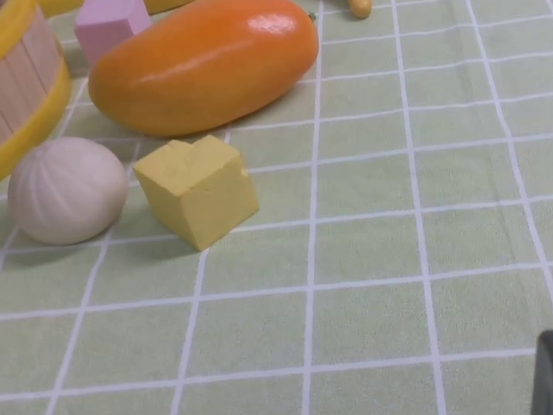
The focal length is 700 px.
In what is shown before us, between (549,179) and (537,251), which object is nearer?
(537,251)

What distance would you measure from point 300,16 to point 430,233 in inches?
5.67

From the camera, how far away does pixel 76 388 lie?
0.909ft

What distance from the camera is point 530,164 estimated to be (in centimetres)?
31.5

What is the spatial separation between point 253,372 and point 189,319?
40 mm

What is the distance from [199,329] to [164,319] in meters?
0.017

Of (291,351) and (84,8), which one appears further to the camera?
(84,8)

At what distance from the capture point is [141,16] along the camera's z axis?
433 millimetres

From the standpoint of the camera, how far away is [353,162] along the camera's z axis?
0.341m

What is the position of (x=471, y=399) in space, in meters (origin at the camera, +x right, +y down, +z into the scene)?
(0.067, 0.067, 0.237)

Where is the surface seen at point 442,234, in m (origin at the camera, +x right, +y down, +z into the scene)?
(0.071, 0.012, 0.294)

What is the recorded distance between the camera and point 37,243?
34.3 cm

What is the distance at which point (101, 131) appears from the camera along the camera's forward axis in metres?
0.403

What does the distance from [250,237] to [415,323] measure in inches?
3.49

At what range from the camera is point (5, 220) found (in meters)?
0.360

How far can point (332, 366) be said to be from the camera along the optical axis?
0.849 feet

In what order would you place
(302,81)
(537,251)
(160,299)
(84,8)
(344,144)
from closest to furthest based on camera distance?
(537,251)
(160,299)
(344,144)
(302,81)
(84,8)

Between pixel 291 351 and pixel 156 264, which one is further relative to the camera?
pixel 156 264

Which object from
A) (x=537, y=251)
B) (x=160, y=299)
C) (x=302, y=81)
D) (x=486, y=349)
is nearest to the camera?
(x=486, y=349)

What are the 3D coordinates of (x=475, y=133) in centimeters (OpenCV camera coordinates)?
(9.8, -3.7, 33.9)

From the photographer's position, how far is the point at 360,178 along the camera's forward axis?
1.086ft

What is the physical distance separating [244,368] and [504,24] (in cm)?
26.3

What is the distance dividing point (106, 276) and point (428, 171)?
15.2cm
